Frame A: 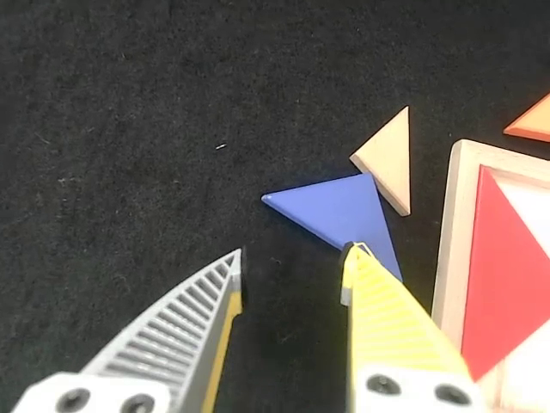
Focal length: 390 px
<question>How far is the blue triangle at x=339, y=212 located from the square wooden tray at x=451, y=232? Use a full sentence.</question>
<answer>The distance of the blue triangle at x=339, y=212 from the square wooden tray at x=451, y=232 is about 5.2 centimeters.</answer>
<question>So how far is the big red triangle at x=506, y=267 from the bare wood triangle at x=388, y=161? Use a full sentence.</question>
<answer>The distance of the big red triangle at x=506, y=267 from the bare wood triangle at x=388, y=161 is about 6.7 centimeters.</answer>
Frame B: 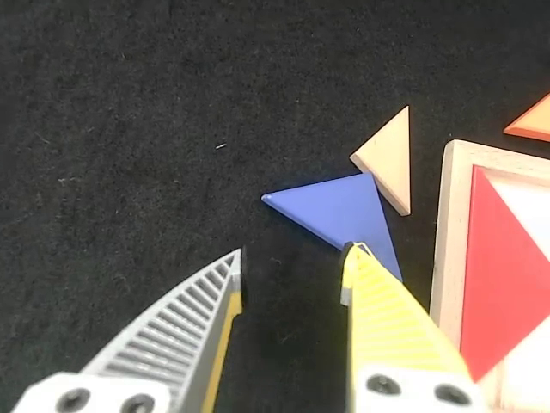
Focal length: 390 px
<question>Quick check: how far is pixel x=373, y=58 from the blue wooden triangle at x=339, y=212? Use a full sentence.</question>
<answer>Between pixel x=373, y=58 and the blue wooden triangle at x=339, y=212, the distance is 7.9 centimeters.</answer>
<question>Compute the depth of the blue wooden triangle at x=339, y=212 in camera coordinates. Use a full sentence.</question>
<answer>From the lens, the blue wooden triangle at x=339, y=212 is about 16.0 centimeters away.</answer>
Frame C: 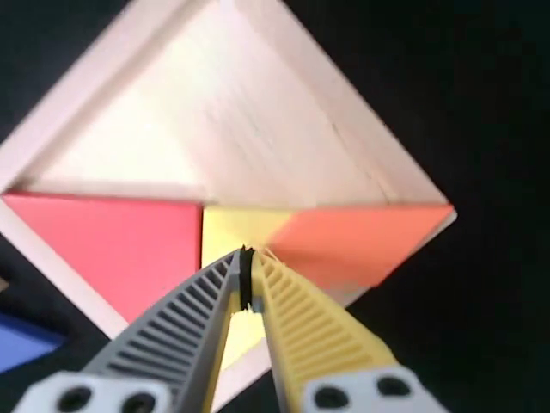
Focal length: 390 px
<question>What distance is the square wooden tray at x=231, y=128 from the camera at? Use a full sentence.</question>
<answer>From where the picture was taken, the square wooden tray at x=231, y=128 is about 13.4 centimeters away.</answer>
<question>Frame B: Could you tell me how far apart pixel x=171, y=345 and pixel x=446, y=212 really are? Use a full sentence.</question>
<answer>The straight-line distance between pixel x=171, y=345 and pixel x=446, y=212 is 13.3 centimeters.</answer>
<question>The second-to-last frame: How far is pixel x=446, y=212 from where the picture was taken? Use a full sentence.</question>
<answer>Measured from the camera, pixel x=446, y=212 is 17.2 centimeters away.</answer>
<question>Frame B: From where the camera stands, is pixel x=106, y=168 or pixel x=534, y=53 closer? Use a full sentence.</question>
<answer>Measured from the camera, the closer of pixel x=106, y=168 and pixel x=534, y=53 is pixel x=106, y=168.</answer>
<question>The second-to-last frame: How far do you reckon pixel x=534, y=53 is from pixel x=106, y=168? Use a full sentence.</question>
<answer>Measured in 3D, the distance from pixel x=534, y=53 to pixel x=106, y=168 is 21.4 centimeters.</answer>
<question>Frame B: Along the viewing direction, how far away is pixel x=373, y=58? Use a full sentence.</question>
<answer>The distance from the camera to pixel x=373, y=58 comes out to 18.5 centimeters.</answer>
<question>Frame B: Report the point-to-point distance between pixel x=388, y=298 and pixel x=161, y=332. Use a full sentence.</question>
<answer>The direct distance between pixel x=388, y=298 and pixel x=161, y=332 works out to 6.0 centimeters.</answer>
